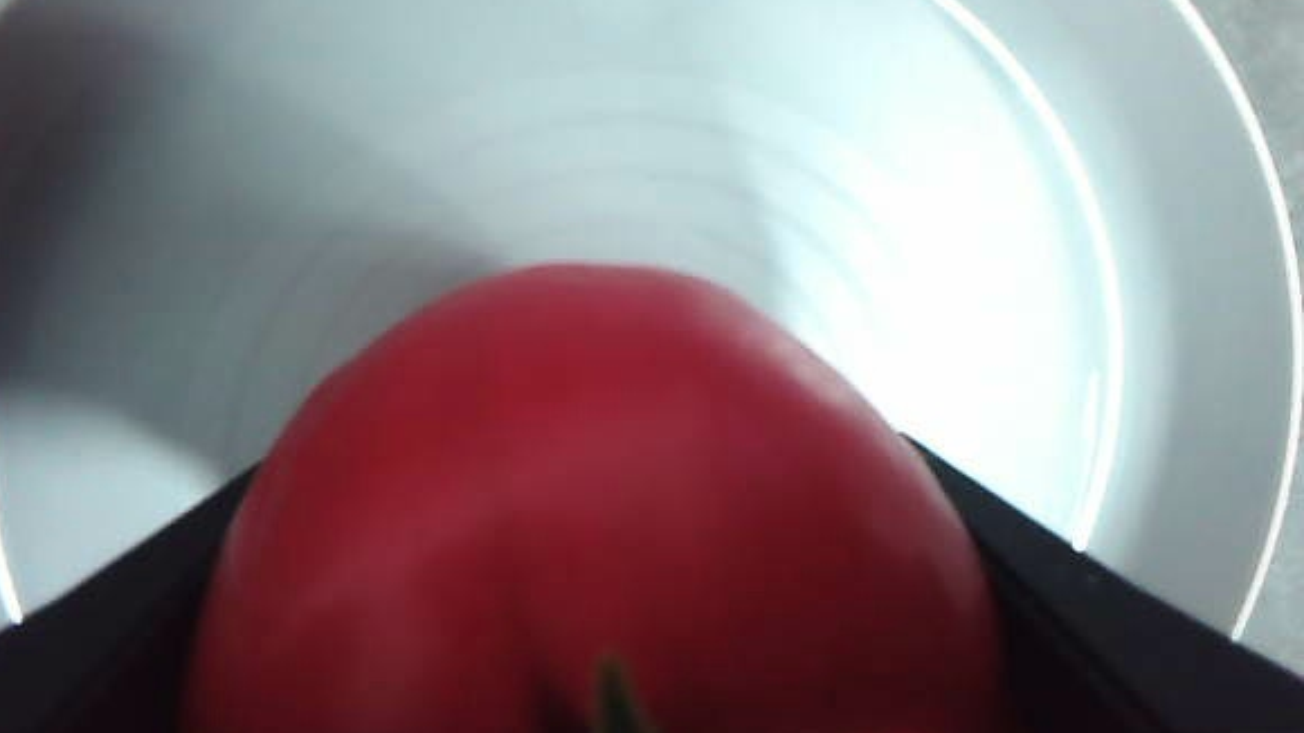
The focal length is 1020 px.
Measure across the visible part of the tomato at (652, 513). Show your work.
Physical size ~ 6.1 cm
Endpoints: (237, 513), (954, 513)
Apparent size = 954 - 237 = 717 px
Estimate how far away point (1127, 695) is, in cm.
7.3
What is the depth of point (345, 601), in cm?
7.4
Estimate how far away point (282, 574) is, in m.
0.077
